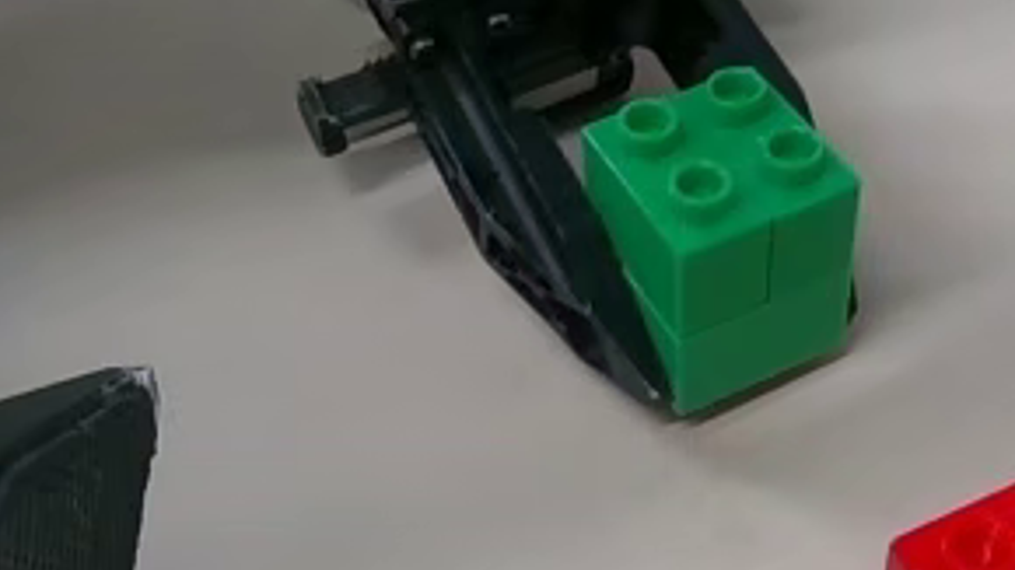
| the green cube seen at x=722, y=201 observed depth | 7.7in |
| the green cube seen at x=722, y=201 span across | 1.4in |
